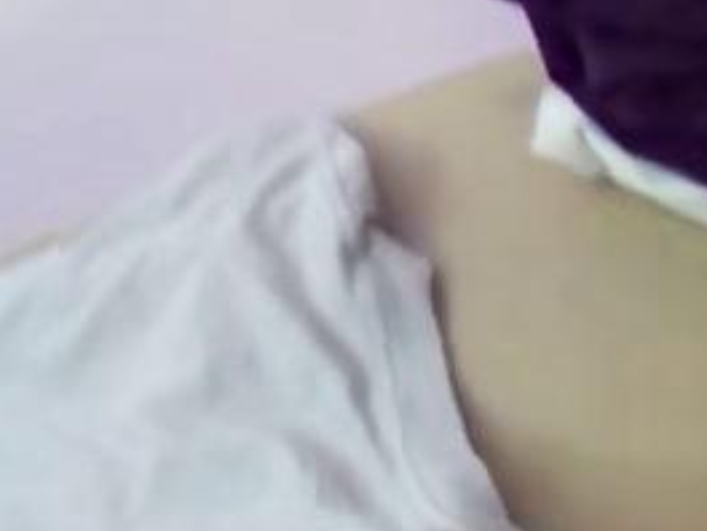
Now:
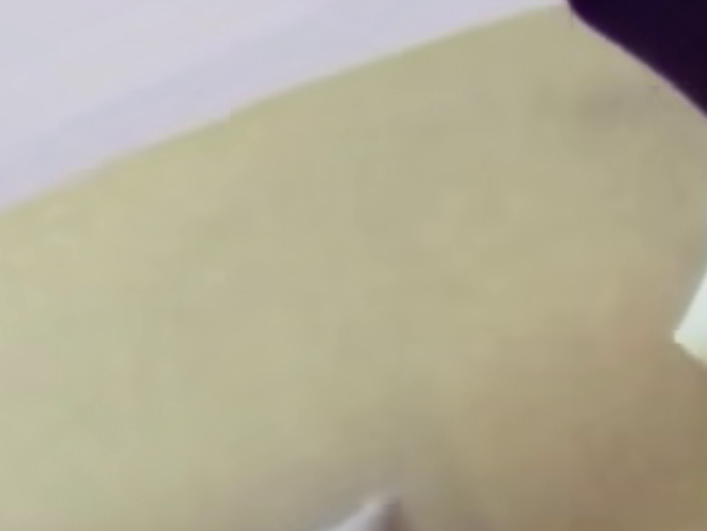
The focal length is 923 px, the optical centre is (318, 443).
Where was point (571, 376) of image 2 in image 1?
[493, 194]
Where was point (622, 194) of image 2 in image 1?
[526, 124]
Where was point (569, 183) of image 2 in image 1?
[500, 123]
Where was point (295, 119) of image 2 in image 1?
[364, 114]
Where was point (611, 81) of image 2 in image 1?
[527, 81]
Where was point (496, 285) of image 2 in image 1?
[460, 166]
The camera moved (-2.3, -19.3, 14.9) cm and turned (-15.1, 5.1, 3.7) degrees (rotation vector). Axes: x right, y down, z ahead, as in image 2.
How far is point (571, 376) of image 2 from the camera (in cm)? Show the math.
Same point in image 1: (493, 194)
Lens distortion: too large to triangulate
Depth by eye: about 19.7 cm
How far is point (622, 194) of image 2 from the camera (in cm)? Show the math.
Same point in image 1: (526, 124)
Lens distortion: too large to triangulate
Depth by eye: about 20.5 cm
